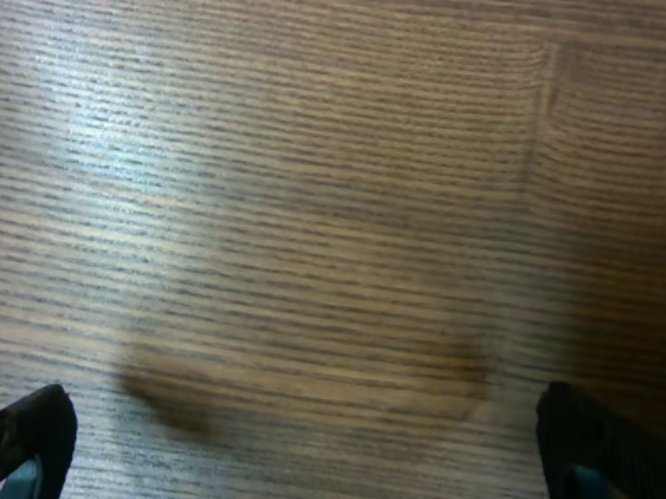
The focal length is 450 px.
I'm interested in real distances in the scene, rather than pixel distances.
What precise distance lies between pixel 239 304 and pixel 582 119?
0.310ft

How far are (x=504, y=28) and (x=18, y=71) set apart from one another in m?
0.120

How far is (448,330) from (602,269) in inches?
1.58

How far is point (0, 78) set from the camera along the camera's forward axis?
10.7cm

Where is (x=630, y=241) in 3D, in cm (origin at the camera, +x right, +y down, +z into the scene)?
(7.2, -0.2, 11.2)

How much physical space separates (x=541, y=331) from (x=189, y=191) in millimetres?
93

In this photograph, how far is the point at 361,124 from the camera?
0.361 ft

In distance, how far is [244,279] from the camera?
0.111m

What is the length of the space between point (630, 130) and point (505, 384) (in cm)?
6.9

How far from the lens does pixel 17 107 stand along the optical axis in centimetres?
10.8

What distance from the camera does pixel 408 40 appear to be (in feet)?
0.359

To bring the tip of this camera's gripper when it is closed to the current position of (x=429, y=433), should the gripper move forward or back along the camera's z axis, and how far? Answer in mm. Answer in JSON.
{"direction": "forward", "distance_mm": 18}

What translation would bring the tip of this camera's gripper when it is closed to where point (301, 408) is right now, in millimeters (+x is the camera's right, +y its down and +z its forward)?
(-2, 6, 17)

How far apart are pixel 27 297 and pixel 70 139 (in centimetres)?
4.2

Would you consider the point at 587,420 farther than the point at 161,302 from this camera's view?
No

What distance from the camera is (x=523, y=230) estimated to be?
0.112 meters

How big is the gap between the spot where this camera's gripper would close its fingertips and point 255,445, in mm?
27

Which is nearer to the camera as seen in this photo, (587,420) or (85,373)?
(587,420)

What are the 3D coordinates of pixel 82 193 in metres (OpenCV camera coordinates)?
(-0.063, -0.014, 0.109)

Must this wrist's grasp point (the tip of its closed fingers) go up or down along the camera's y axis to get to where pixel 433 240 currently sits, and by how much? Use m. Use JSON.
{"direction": "up", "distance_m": 0.036}

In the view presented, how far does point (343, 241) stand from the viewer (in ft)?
0.364

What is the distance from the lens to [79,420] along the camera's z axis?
0.111 m

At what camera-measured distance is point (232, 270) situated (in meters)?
0.110

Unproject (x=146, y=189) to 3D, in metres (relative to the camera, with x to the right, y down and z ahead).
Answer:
(-0.046, -0.015, 0.109)

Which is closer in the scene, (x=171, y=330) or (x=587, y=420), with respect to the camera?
(x=587, y=420)
